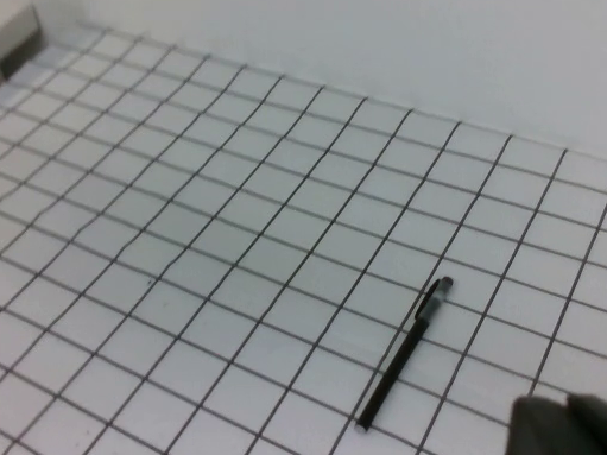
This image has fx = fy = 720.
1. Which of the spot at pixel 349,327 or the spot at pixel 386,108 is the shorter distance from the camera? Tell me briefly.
The spot at pixel 349,327, I think.
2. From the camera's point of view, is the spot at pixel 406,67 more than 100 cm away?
No.
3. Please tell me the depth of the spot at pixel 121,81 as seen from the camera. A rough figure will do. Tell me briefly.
78 cm, roughly.
